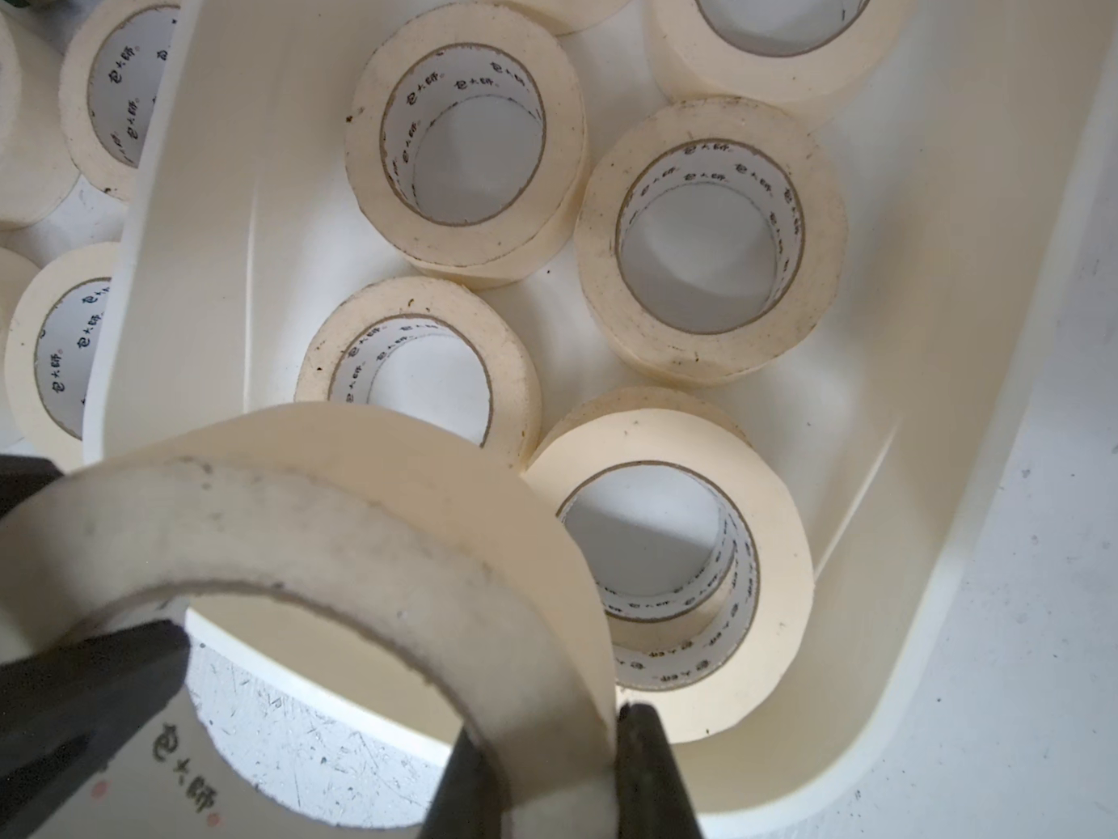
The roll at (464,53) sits 260 millimetres from the camera.
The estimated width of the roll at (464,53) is 118 millimetres.
